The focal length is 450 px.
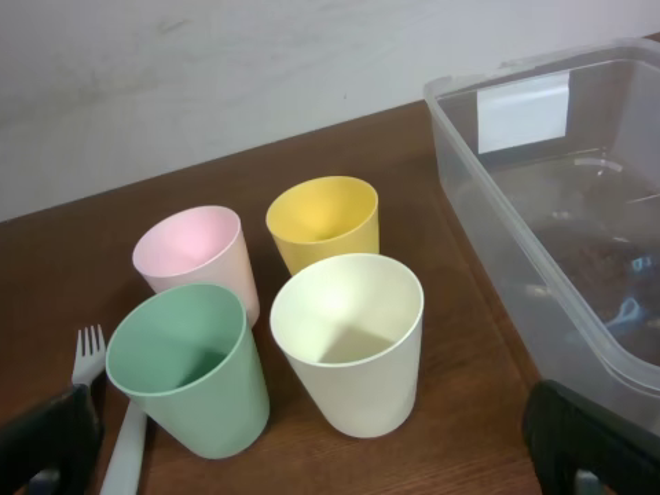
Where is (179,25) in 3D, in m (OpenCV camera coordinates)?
(-0.173, -0.254, 0.504)

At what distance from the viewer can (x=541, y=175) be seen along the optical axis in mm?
424

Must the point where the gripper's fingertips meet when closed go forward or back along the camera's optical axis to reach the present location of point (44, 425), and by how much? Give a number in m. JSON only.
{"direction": "back", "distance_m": 0.020}

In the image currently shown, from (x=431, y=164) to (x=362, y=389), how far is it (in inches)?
12.82

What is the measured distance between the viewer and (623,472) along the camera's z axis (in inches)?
2.66

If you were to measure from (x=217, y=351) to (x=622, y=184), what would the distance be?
0.361 m

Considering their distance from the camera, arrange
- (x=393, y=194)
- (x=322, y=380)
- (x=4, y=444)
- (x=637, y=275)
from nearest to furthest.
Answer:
(x=4, y=444) → (x=322, y=380) → (x=637, y=275) → (x=393, y=194)

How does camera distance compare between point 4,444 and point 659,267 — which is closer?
point 4,444

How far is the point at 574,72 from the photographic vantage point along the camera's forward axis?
386 mm

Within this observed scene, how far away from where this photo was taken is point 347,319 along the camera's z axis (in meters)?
0.272

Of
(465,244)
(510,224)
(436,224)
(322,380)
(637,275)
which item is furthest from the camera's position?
(436,224)

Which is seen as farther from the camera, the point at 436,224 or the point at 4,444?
the point at 436,224

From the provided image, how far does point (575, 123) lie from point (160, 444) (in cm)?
43.2

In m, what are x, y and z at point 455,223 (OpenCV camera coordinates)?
(0.110, -0.021, 0.394)

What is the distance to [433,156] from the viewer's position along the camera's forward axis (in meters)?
0.497

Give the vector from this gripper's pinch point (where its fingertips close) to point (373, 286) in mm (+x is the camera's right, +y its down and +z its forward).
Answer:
(28, -12, 161)

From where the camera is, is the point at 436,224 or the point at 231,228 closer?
the point at 231,228

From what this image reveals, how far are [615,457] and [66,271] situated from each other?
1.671 feet

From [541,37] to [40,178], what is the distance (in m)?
0.689

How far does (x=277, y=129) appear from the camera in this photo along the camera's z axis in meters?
0.601

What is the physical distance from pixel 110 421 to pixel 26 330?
168 mm

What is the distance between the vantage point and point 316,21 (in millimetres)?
533

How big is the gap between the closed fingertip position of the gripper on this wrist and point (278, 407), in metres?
0.203

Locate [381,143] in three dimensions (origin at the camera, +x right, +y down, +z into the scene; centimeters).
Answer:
(6.2, -12.5, 54.2)

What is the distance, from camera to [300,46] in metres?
0.546

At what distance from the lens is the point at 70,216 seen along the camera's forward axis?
565 millimetres

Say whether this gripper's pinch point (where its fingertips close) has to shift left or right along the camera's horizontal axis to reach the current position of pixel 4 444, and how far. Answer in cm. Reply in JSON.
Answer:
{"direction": "left", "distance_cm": 4.6}
